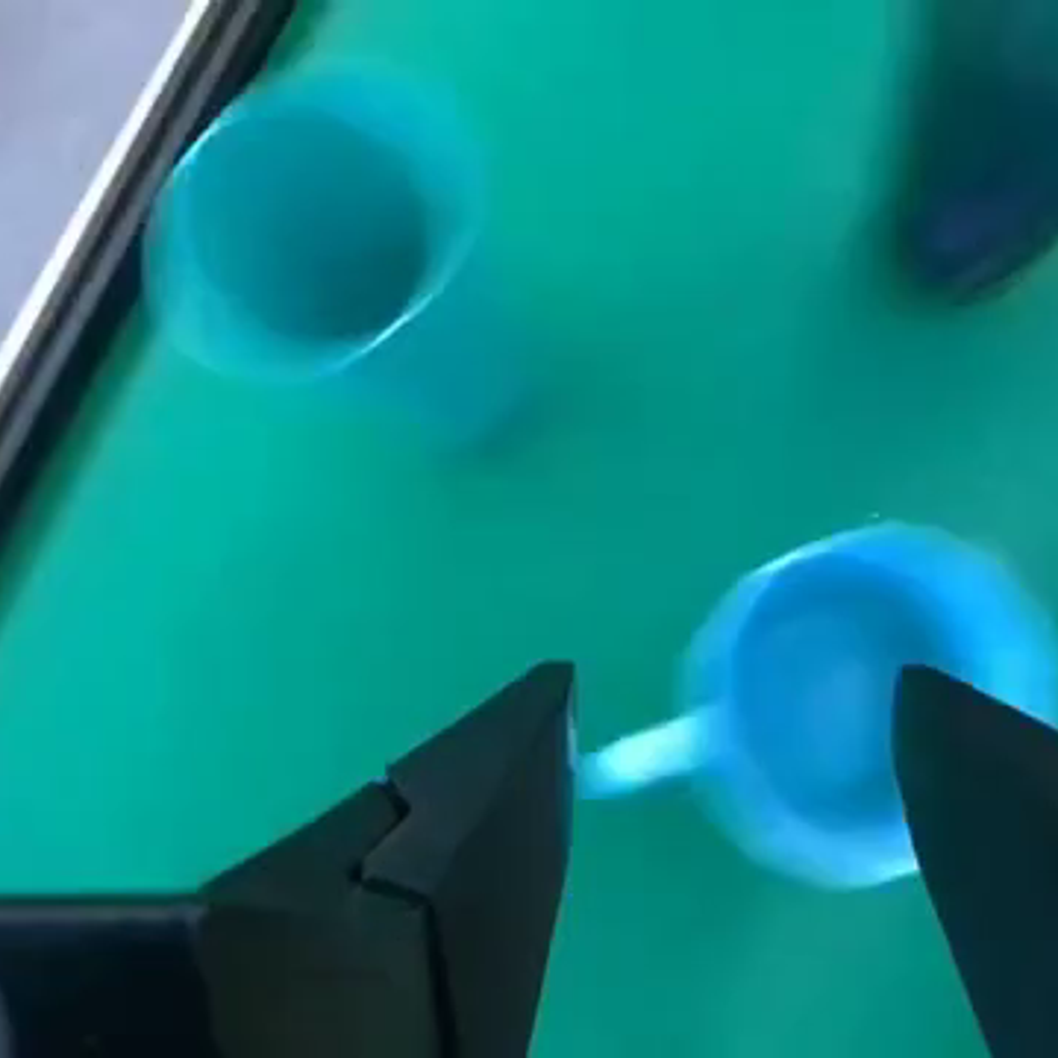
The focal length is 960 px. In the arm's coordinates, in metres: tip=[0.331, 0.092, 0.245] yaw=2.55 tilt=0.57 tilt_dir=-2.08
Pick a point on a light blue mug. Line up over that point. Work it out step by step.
Light blue mug: at (777, 759)
Going straight down, the gripper lands at: (716, 735)
Offset right in the picture: about 0.016 m
Offset up in the picture: about -0.007 m
Picture right, in the arm's axes = (cos(yaw), sin(yaw)) = (cos(2.55), sin(2.55)) = (-0.830, 0.558)
Picture up, in the arm's axes = (-sin(yaw), cos(yaw)) = (-0.558, -0.830)
Move = offset right * picture right + offset up * picture up = 0.016 * (-0.830, 0.558) + (-0.007) * (-0.558, -0.830) = (-0.009, 0.015) m
New position = tip + move = (0.331, 0.092) + (-0.009, 0.015) = (0.322, 0.107) m
Distance to move = sqrt((-0.009)^2 + 0.015^2) = 0.017 m
Already lined up (within 0.02 m)? 0.017 < 0.02, so yes
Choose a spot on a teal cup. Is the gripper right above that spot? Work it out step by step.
Teal cup: at (312, 230)
Going straight down, the gripper lands at: (716, 735)
Offset right in the picture: about -0.114 m
Offset up in the picture: about 0.139 m
Picture right, in the arm's axes = (cos(yaw), sin(yaw)) = (cos(2.55), sin(2.55)) = (-0.830, 0.558)
Picture up, in the arm's axes = (-sin(yaw), cos(yaw)) = (-0.558, -0.830)
Move = offset right * picture right + offset up * picture up = -0.114 * (-0.830, 0.558) + 0.139 * (-0.558, -0.830) = (0.017, -0.179) m
New position = tip + move = (0.331, 0.092) + (0.017, -0.179) = (0.348, -0.087) m
Distance to move = sqrt(0.017^2 + (-0.179)^2) = 0.180 m
Lined up (within 0.02 m)? 0.180 >= 0.02, so no
